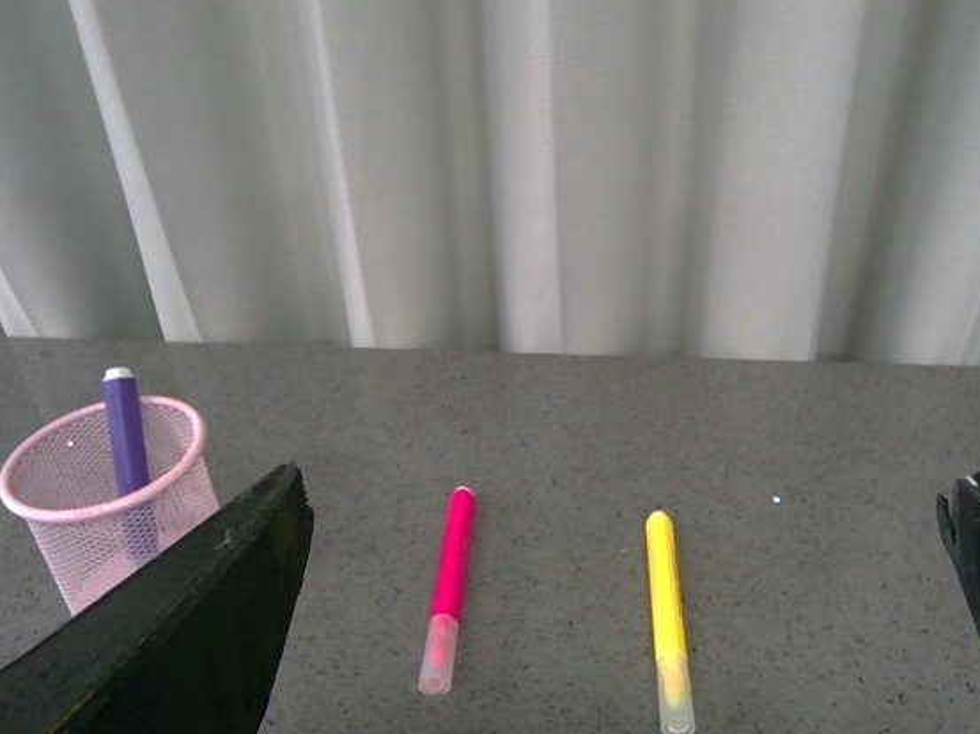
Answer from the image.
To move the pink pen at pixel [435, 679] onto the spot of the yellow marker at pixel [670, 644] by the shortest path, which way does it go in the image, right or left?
right
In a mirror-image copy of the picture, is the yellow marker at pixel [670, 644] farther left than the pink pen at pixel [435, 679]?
yes
